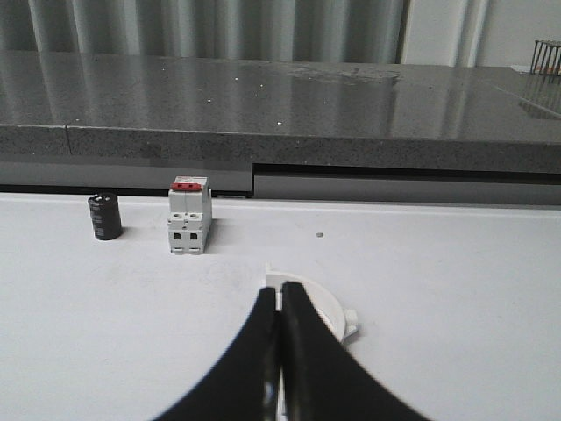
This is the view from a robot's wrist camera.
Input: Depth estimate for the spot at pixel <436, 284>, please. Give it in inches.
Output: 17.0 inches
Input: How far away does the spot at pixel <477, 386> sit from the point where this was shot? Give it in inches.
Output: 12.7 inches
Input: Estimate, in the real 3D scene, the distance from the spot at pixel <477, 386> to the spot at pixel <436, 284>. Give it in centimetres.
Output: 12.2 centimetres
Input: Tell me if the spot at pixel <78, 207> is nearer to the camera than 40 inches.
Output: yes
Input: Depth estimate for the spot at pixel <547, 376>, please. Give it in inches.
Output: 13.1 inches
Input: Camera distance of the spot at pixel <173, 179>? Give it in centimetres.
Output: 57.5 centimetres
